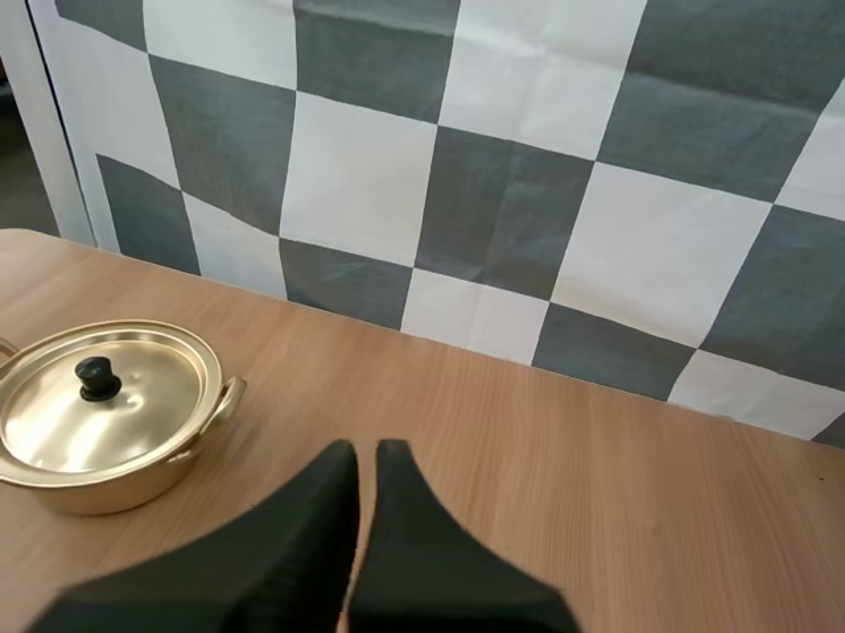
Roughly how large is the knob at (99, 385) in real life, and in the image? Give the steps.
Real size: about 3.3 cm
Opposite edges: (93, 358), (103, 400)
Size in the image = sqrt((103 - 93)^2 + (400 - 358)^2) = 43 px
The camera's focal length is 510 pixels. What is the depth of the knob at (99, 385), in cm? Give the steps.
Distance = focal length * real size / size in the image = 510 * 3.3 / 43 = 39.1 cm
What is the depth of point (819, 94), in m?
0.40
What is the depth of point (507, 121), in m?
0.49
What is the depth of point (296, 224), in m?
0.58
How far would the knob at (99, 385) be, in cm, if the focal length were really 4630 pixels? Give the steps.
Distance = focal length * real size / size in the image = 4630 * 3.3 / 43 = 355.3 cm
